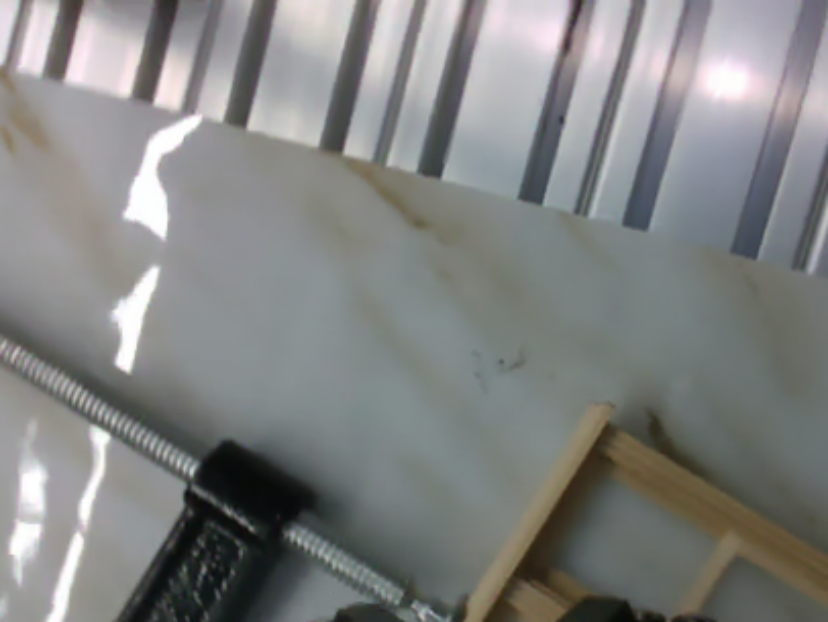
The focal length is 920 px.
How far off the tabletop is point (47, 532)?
about 0.0 centimetres
